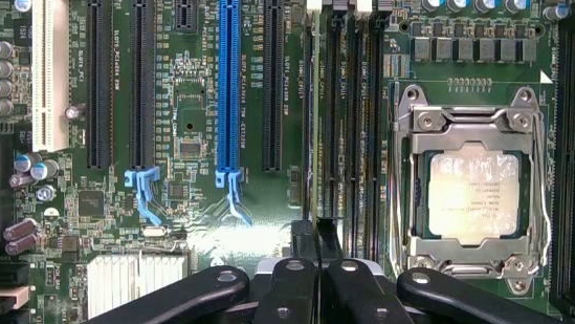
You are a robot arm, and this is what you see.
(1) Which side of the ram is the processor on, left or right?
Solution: right
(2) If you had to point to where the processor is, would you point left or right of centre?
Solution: right
